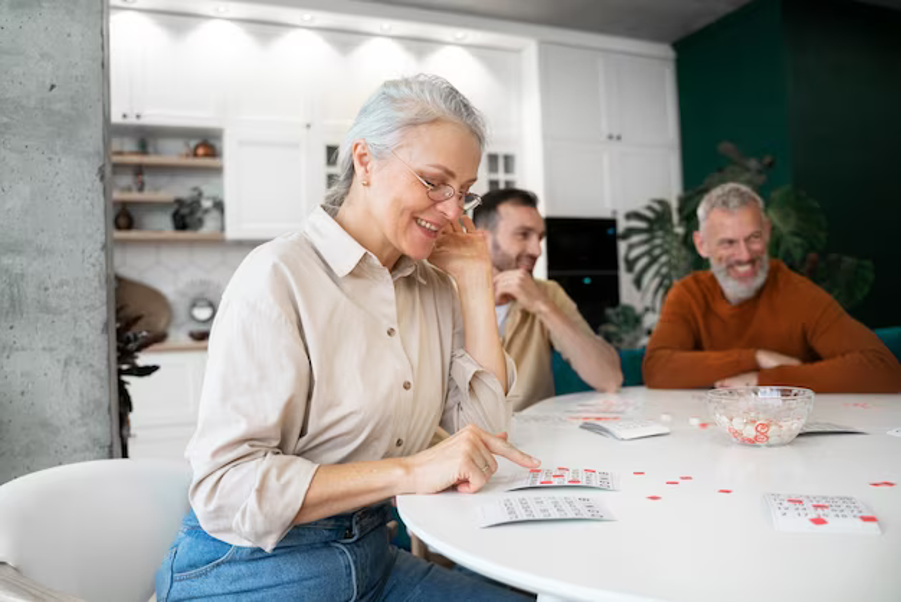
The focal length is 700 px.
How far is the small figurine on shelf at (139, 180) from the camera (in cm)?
492.2
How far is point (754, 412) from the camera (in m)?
1.26
